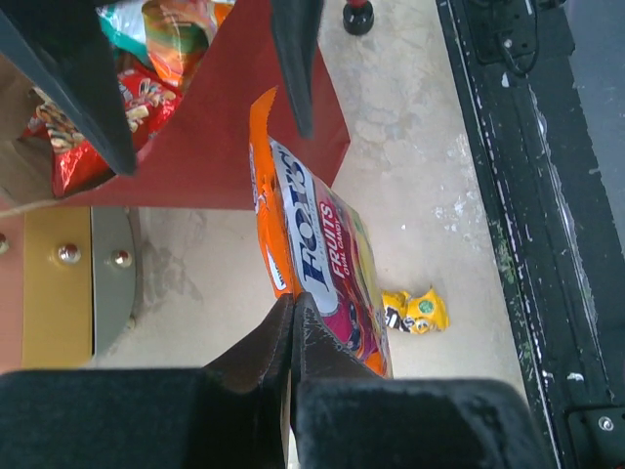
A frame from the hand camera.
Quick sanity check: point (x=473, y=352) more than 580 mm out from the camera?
No.

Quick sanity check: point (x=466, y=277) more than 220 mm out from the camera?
Yes.

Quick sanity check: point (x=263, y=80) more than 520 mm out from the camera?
No.

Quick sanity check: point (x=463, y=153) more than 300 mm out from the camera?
Yes.

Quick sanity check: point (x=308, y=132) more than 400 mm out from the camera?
No.

